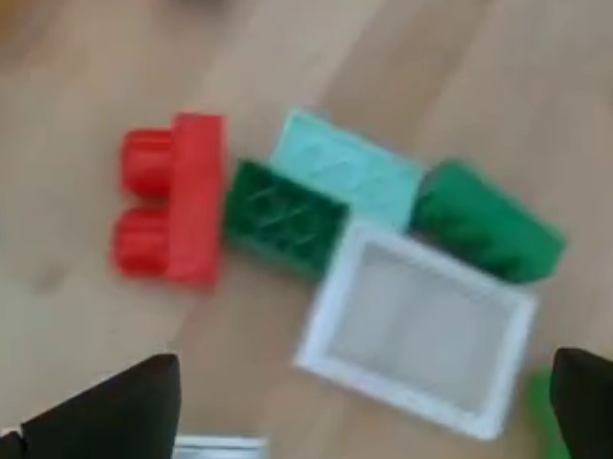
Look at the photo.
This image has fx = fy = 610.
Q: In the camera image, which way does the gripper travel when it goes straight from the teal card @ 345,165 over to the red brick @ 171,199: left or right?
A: left
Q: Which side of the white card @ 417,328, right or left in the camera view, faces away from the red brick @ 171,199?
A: right
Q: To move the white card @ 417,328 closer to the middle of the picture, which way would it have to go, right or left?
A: left
